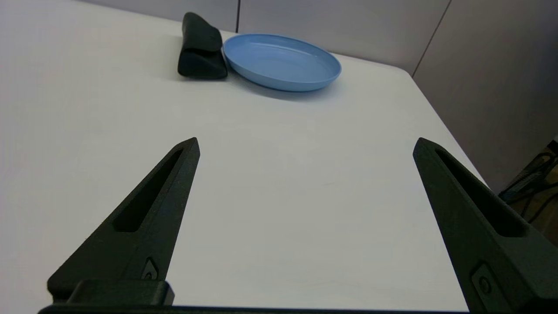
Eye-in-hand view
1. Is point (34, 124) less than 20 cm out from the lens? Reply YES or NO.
NO.
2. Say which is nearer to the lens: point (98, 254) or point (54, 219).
point (98, 254)
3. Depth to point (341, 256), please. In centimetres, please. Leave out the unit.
25.4
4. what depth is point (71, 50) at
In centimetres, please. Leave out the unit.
45.4
